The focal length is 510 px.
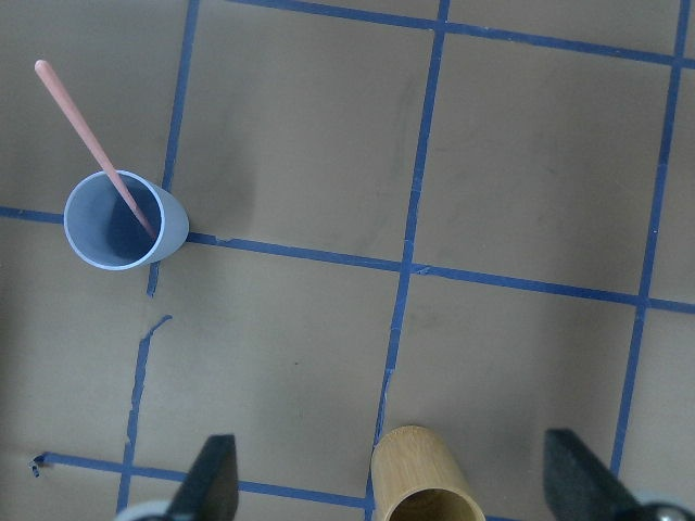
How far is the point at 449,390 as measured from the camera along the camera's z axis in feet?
1.632

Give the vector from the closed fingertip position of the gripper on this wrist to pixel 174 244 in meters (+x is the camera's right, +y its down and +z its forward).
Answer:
(-0.167, -0.072, 0.288)

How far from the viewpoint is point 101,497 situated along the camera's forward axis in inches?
19.74

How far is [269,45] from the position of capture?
0.489 metres

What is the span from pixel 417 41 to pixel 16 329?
1.590 ft

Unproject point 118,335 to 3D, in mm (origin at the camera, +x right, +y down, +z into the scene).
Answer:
(-228, 74, 498)

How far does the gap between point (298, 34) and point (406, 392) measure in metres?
0.365

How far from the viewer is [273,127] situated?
49.2 centimetres

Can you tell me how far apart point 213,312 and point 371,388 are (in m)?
0.173

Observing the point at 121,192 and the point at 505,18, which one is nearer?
the point at 121,192

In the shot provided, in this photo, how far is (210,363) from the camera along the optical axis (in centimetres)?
49.8

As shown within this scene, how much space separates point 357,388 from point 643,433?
11.29 inches

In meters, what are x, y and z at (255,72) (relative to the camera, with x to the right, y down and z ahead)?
(-0.091, -0.183, 0.490)

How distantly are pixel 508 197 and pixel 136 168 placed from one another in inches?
14.35

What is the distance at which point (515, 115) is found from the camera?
490 mm

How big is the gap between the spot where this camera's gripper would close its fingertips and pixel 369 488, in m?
0.380

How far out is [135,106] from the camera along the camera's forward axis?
49.2 centimetres

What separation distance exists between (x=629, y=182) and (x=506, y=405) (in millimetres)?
249

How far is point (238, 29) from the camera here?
1.605 feet

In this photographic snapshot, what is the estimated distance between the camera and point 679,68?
48.8 cm

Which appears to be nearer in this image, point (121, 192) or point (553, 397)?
point (121, 192)

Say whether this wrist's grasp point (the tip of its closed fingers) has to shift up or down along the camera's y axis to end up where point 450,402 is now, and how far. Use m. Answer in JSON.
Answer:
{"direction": "down", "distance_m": 0.082}

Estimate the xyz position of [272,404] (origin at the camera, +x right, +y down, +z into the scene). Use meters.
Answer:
(-0.077, 0.142, 0.498)

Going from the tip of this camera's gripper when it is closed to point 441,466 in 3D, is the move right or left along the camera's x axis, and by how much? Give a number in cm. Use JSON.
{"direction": "right", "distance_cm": 6.2}

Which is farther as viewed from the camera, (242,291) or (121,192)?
(242,291)
